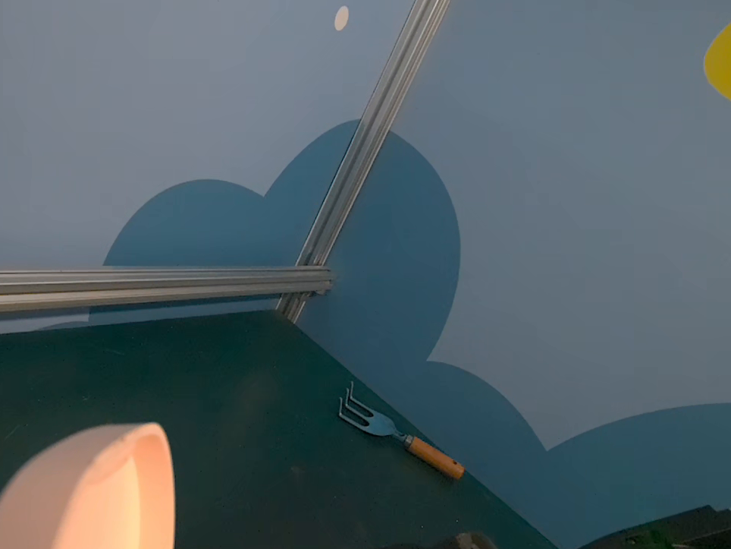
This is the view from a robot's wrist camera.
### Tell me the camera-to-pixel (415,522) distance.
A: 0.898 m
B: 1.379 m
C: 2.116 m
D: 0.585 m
D

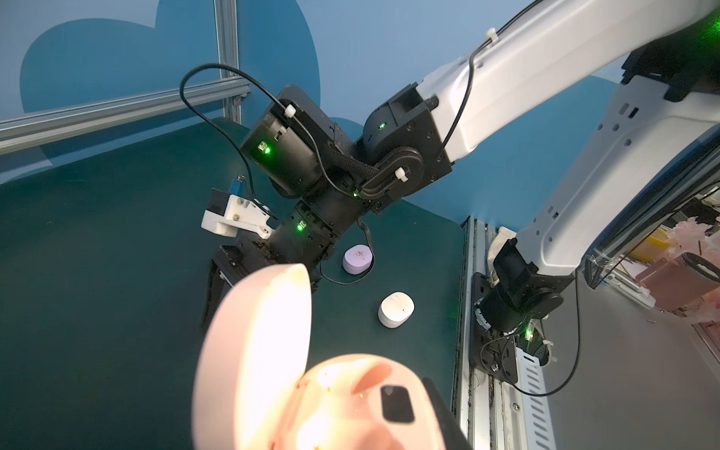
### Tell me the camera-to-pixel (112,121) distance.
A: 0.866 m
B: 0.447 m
B

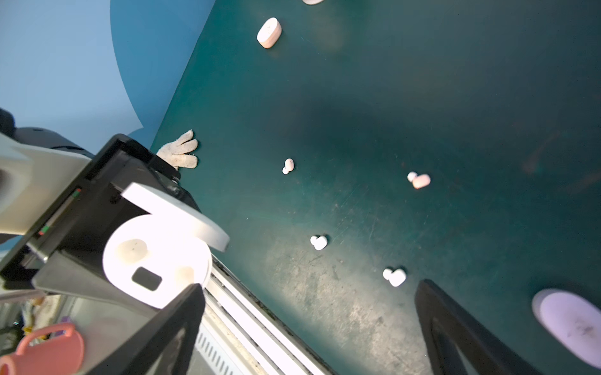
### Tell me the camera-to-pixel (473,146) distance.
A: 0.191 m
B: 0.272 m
B

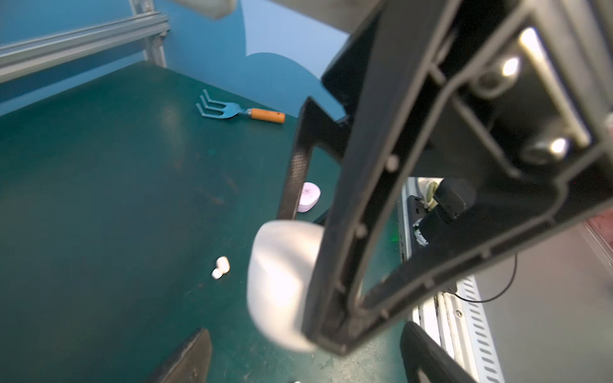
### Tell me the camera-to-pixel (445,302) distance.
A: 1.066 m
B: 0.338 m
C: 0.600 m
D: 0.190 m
B

